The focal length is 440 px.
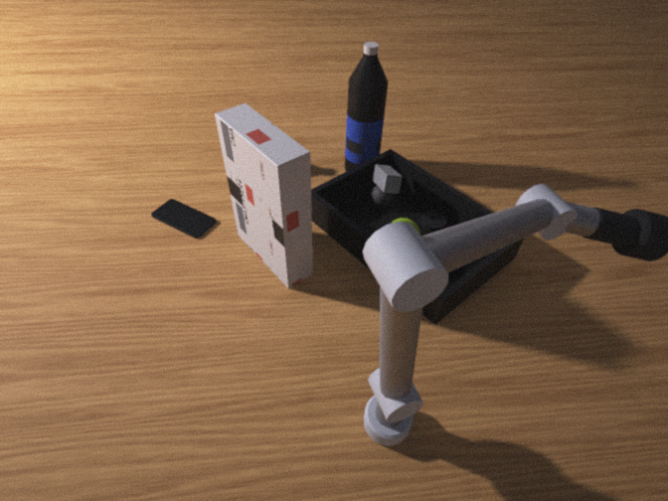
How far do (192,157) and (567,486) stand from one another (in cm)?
105.4

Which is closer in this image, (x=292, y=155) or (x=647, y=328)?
(x=292, y=155)

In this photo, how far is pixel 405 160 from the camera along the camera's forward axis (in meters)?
1.030

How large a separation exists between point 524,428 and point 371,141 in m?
0.673

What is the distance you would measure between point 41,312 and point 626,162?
1426 millimetres

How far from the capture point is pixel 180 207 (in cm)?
100.0

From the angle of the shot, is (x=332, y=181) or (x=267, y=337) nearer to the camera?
(x=267, y=337)

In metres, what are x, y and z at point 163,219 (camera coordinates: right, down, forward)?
(-0.379, -0.070, 0.972)

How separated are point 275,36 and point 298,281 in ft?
4.066

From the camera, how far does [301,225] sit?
764 millimetres

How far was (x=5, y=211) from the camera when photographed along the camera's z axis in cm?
99.0

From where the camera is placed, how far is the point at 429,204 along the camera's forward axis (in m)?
1.027

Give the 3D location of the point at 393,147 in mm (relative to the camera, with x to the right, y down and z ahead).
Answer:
(163, -283, 1198)

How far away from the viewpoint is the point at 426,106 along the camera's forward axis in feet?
4.447

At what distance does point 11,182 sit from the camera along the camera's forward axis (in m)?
1.060

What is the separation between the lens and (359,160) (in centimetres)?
106.6

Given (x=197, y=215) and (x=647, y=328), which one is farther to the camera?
(x=197, y=215)
